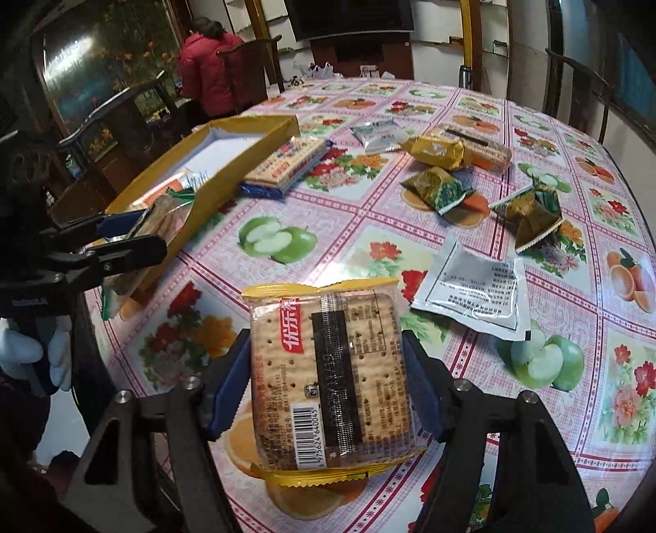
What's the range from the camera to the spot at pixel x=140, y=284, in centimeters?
Roughly 20.5 cm.
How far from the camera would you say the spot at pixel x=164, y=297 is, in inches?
Roughly 8.1 in from the viewpoint.
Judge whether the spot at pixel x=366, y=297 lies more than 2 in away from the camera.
Yes
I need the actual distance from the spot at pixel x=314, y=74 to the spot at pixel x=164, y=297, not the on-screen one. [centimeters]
They're about 251.4 cm apart.
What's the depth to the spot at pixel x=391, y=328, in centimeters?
10.0 cm.
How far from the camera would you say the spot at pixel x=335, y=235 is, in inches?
I'd say 8.2 in.
